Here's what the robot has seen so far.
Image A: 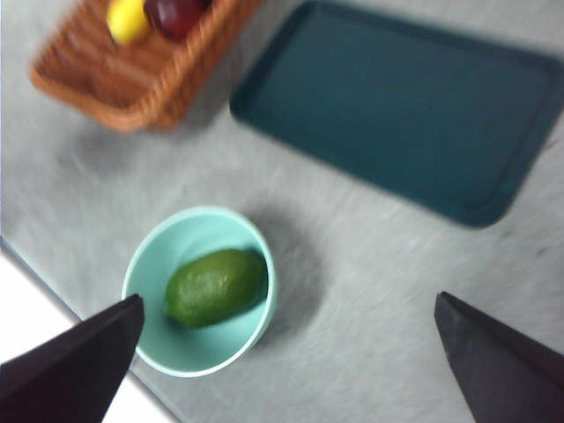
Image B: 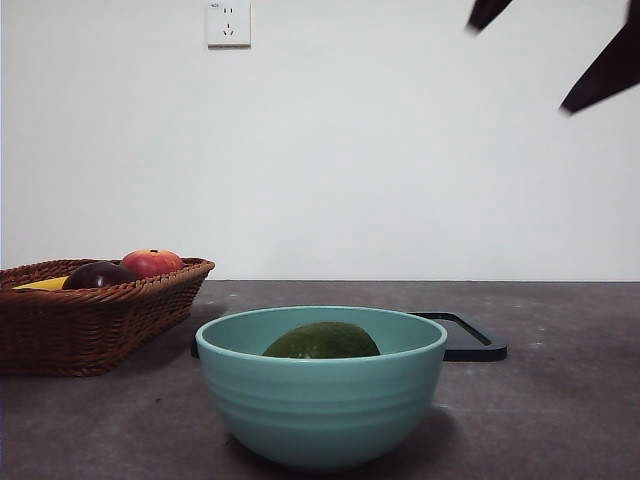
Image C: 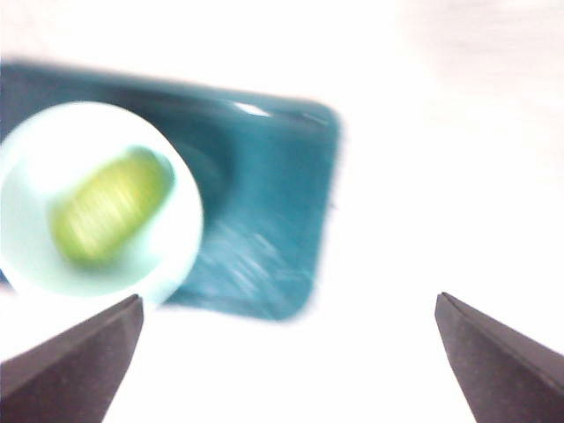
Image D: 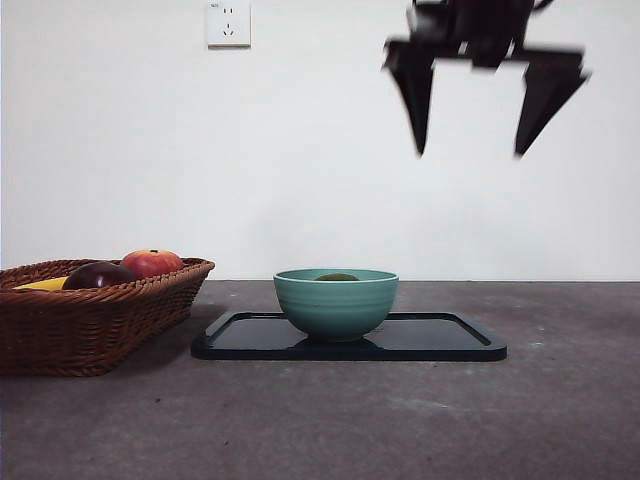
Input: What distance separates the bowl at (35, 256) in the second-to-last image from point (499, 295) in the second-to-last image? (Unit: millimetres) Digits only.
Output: 311
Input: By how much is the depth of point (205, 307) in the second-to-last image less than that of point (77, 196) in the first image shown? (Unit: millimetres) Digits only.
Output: 136
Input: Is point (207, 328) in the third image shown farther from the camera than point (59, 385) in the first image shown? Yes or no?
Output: yes
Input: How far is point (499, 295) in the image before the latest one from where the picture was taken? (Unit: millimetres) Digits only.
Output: 290
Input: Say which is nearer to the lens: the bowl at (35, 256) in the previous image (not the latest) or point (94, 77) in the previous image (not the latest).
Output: bowl at (35, 256) in the previous image (not the latest)
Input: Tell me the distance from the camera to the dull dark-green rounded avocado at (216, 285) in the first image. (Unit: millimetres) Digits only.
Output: 287
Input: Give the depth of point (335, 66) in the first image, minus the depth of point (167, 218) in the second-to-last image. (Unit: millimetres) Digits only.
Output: 116
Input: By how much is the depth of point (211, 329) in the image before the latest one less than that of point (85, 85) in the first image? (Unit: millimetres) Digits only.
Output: 165
